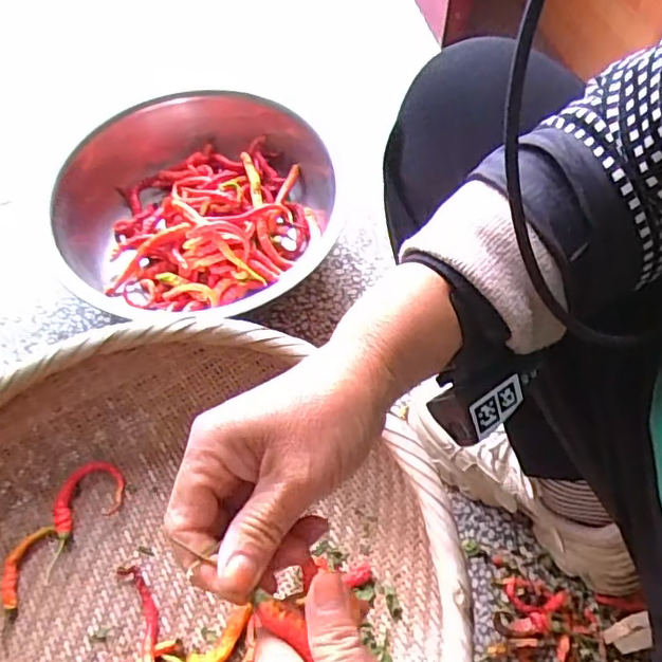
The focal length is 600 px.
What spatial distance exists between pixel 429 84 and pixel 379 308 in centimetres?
22.0

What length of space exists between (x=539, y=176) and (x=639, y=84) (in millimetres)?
59

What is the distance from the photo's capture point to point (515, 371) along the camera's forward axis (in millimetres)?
317

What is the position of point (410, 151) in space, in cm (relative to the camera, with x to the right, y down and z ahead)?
(5.8, -13.0, 43.8)

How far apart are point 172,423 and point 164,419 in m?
0.011

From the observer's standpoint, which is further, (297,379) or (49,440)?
(49,440)

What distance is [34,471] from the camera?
2.130 feet

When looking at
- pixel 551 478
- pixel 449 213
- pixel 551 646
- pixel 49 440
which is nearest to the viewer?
pixel 449 213

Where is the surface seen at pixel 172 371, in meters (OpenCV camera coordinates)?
(-0.173, 0.044, 0.660)

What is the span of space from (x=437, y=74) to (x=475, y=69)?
26mm

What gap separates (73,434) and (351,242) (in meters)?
0.421

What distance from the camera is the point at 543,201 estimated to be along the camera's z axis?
0.288m

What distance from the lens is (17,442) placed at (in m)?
0.642

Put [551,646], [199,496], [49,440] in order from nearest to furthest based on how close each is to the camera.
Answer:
[199,496], [551,646], [49,440]

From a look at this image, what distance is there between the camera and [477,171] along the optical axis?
31.5 cm

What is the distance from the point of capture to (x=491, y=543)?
622mm

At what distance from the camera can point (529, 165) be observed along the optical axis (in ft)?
0.978

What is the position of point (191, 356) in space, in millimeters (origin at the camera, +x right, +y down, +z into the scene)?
(-151, 28, 657)

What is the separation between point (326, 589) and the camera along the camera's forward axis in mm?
240

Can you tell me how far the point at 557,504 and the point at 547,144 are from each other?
0.351 metres

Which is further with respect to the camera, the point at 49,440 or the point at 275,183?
the point at 275,183

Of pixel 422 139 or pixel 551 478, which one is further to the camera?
pixel 551 478

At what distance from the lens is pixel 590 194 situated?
291 mm
